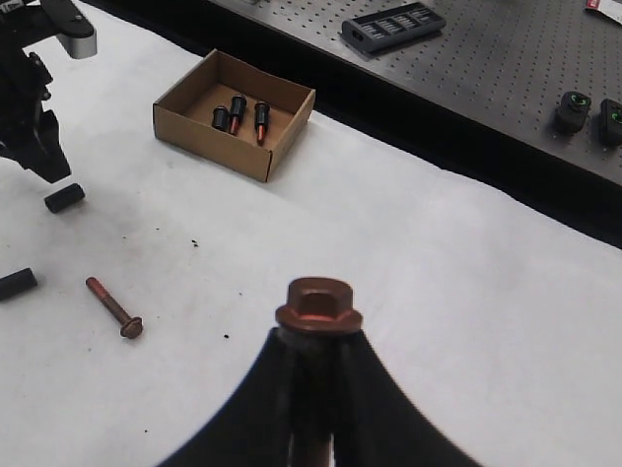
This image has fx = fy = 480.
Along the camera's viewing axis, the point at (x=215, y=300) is 46.6 centimetres out.
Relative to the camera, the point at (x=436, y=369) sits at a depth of 47.4 centimetres.
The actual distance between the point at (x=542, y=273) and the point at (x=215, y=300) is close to 38.8 centimetres.
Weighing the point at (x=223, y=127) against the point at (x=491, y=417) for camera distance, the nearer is the point at (x=491, y=417).
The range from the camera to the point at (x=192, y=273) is 47.8 centimetres.
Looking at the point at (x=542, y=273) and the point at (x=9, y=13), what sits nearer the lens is the point at (x=9, y=13).
